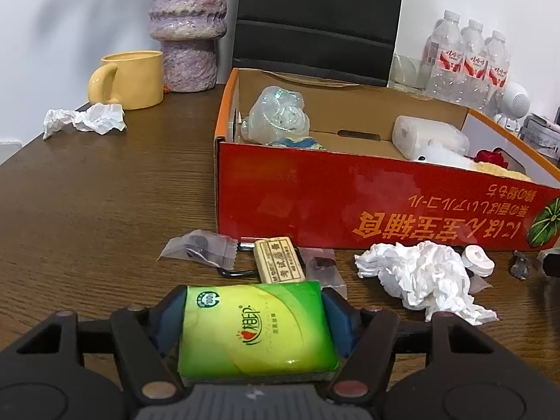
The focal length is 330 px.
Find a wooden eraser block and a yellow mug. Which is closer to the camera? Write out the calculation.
Wooden eraser block: at (278, 265), depth: about 17.6 cm
Yellow mug: at (128, 80), depth: about 40.0 cm
Comparison: 17.6 < 40.0
Answer: wooden eraser block
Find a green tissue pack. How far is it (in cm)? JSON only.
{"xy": [255, 330], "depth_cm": 12.4}
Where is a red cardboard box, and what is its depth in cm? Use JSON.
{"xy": [345, 201], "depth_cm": 18.8}
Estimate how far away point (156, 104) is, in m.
0.448
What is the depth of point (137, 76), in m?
0.403
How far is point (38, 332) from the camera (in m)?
0.075
